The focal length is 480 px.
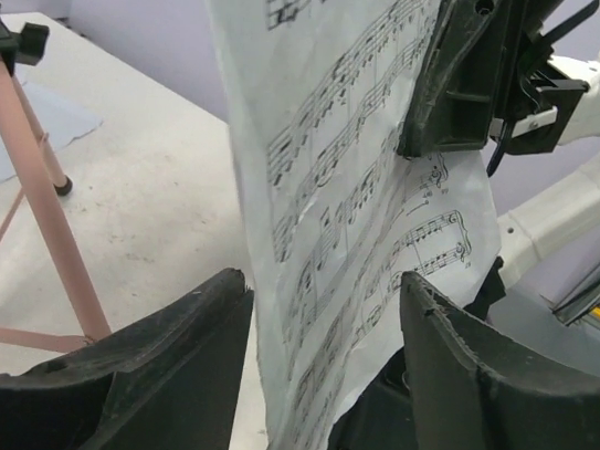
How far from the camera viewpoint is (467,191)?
9.69 inches

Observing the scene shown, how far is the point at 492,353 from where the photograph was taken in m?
0.080

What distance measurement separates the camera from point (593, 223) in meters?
0.475

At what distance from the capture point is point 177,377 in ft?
0.279

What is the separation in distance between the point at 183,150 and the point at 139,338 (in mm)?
636

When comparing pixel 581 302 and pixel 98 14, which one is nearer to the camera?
pixel 581 302

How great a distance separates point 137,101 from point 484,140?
25.22 inches

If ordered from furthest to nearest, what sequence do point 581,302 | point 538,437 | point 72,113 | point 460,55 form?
1. point 581,302
2. point 72,113
3. point 460,55
4. point 538,437

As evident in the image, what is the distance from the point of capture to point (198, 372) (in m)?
0.096

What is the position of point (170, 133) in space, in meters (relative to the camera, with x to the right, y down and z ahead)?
(-0.188, -0.135, 0.719)

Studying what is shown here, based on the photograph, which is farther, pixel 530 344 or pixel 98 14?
pixel 98 14

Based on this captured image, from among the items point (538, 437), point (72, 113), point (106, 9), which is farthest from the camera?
point (106, 9)

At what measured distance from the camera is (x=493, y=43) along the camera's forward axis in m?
0.209

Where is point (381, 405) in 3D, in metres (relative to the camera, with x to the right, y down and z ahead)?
(0.085, 0.185, 0.485)

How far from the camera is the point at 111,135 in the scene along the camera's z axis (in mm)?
654

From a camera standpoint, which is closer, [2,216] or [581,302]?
[2,216]

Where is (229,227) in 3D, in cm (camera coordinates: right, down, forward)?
(-8.7, 0.3, 61.0)

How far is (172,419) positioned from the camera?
3.28 inches

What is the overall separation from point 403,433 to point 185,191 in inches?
15.31

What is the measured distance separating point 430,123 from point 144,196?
1.541 ft

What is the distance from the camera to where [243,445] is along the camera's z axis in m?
0.400

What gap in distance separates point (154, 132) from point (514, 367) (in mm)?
694

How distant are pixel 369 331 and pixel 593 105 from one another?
11.01 inches
